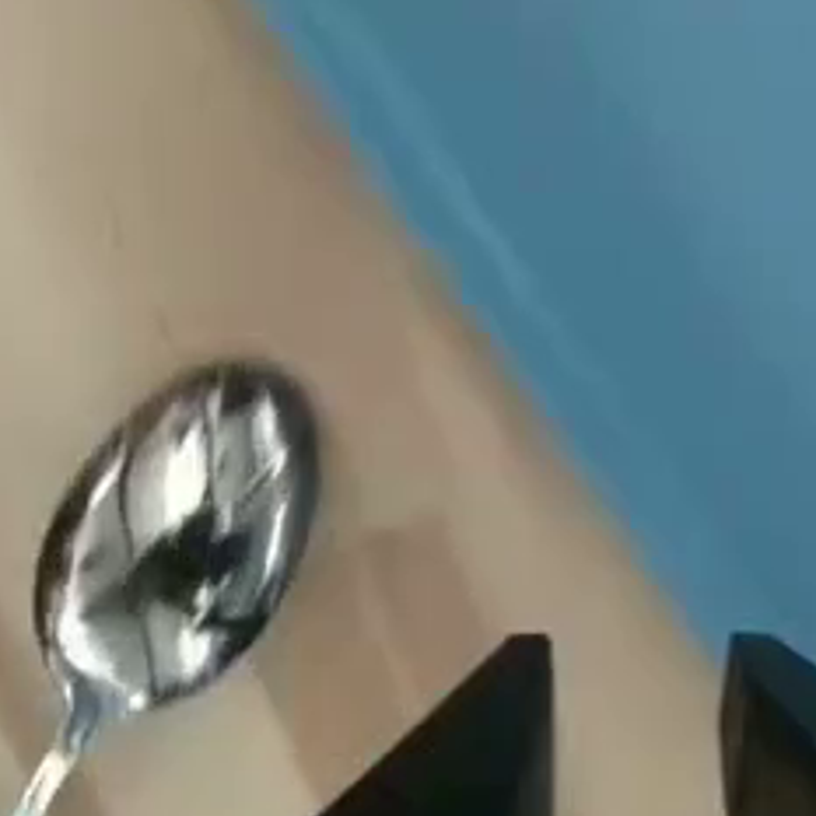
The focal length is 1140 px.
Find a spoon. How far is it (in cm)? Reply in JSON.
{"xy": [176, 562], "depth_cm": 16.1}
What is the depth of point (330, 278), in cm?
15.2
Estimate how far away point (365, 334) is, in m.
0.154
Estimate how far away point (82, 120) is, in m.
0.143
